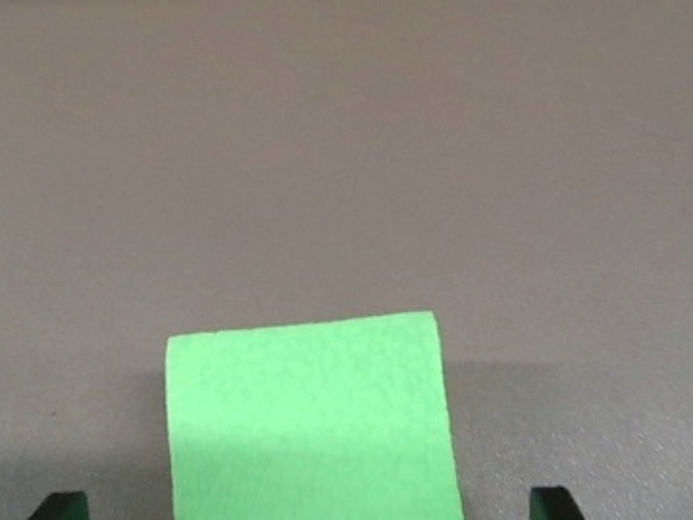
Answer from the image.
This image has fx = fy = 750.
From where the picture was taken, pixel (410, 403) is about 15.6cm away.
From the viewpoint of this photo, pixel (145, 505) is 21.0cm away.
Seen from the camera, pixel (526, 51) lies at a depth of 25.2cm.
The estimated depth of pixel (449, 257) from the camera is 23.0cm.
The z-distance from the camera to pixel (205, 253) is 23.3cm.
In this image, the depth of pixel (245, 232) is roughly 23.5cm.
